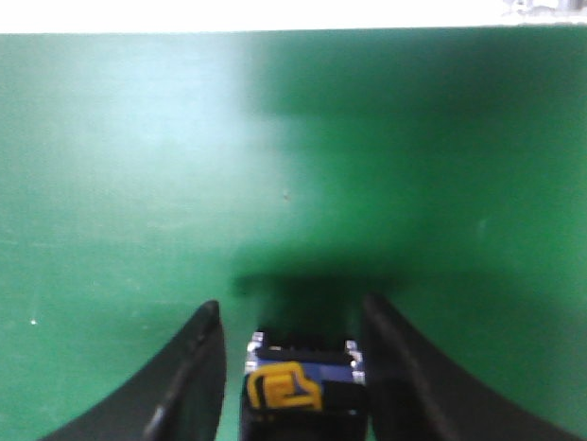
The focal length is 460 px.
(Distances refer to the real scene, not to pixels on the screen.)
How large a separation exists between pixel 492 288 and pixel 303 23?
3.29 inches

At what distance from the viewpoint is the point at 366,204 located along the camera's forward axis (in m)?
0.121

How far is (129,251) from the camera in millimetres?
128

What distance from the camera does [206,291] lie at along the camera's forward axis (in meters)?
0.129

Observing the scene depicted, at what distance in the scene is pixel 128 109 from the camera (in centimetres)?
11.9

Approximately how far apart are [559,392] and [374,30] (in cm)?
10.9

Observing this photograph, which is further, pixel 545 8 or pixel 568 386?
pixel 568 386

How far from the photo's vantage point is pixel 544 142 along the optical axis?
115mm

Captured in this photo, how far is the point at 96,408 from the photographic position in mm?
73

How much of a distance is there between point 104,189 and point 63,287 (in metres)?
0.031

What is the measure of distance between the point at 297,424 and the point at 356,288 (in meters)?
0.040

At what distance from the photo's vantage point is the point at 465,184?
11.8cm

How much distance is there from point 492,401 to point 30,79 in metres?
0.126

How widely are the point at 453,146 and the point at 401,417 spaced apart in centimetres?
6.6

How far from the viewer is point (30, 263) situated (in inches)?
5.13

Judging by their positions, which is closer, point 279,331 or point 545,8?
point 545,8

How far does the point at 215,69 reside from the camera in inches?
4.56

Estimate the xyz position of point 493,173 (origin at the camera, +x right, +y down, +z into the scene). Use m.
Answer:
(0.051, -0.012, 0.117)

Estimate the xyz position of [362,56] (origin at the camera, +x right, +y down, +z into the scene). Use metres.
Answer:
(0.017, -0.040, 0.113)

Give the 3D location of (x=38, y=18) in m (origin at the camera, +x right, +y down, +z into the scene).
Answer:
(-0.064, -0.051, 0.117)
